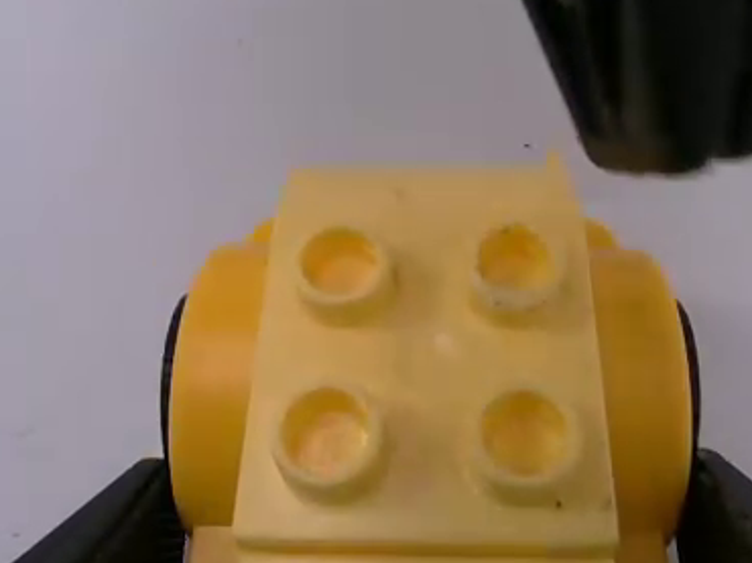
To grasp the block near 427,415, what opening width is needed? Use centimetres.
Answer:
Approx. 3.1 cm.
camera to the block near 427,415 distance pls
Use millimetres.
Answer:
Approx. 69 mm.
